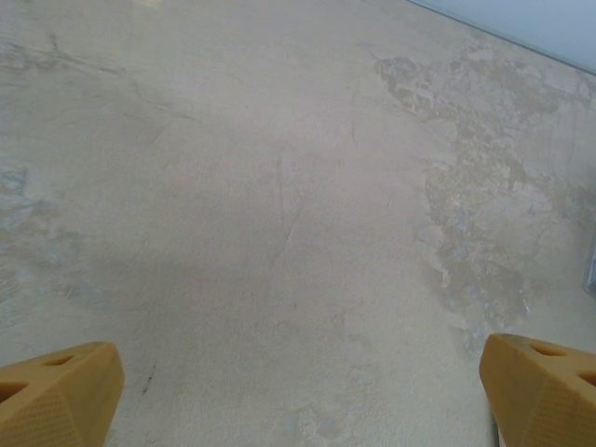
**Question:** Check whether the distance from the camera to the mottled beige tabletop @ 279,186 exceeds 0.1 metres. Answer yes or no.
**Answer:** yes

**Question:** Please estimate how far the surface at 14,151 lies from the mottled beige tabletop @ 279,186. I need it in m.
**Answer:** 0.156 metres

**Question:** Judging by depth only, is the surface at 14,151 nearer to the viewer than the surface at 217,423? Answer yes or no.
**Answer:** no

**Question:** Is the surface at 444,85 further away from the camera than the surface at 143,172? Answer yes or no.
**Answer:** yes

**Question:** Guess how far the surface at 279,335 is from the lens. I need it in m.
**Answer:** 0.200 metres

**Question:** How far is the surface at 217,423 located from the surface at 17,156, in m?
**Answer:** 0.181 metres

